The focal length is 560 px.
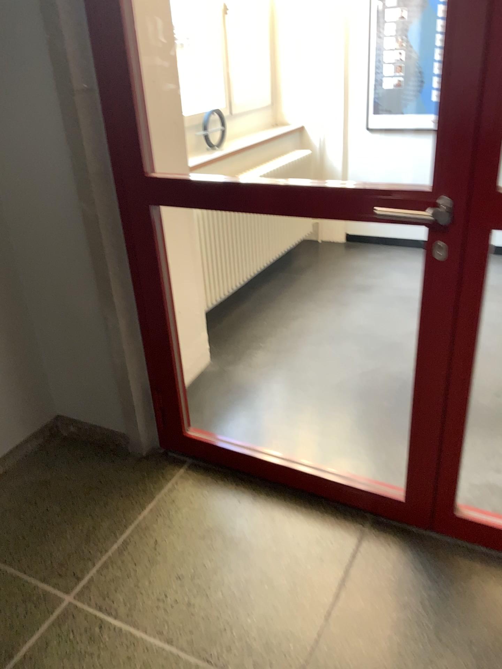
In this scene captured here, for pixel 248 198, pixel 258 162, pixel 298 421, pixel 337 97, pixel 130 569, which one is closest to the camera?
pixel 248 198

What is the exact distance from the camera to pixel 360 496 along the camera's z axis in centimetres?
188

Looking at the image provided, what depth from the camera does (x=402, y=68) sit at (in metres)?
3.69

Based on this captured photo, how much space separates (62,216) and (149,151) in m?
0.41

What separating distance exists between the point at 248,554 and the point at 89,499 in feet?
2.15

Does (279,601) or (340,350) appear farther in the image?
(340,350)

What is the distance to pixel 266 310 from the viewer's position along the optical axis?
3.42m

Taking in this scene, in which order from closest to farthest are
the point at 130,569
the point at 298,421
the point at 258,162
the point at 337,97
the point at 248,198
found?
the point at 248,198 → the point at 130,569 → the point at 298,421 → the point at 258,162 → the point at 337,97

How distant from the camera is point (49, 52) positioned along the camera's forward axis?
5.36 feet

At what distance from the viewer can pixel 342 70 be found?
3891 millimetres

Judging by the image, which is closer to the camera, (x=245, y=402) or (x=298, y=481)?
(x=298, y=481)

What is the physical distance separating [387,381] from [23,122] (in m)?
1.86

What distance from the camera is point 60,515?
1.99m

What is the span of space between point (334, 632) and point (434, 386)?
2.39ft

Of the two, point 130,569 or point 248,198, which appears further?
point 130,569

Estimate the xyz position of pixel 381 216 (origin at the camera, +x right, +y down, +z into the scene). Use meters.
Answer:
(0.33, -0.29, 1.40)

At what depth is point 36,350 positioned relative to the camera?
2.29 m

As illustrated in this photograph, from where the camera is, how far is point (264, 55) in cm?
396

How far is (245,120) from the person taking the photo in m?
3.91

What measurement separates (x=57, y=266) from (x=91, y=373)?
45 centimetres

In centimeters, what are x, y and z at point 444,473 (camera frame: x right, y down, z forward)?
(58, 42, 167)

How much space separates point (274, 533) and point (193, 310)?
1.18 meters

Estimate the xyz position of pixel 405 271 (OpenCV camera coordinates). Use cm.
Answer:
(106, -42, 388)
